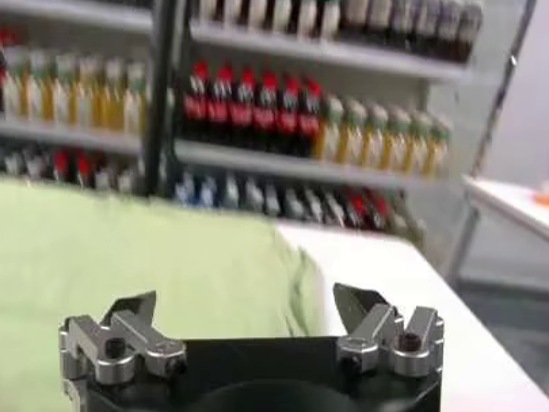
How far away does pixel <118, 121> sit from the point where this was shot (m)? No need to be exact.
1.22
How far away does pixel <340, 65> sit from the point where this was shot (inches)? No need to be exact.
55
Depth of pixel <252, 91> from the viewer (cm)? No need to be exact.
123
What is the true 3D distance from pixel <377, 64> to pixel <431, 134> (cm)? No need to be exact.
27
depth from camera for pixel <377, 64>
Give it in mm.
1296
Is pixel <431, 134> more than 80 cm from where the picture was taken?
Yes
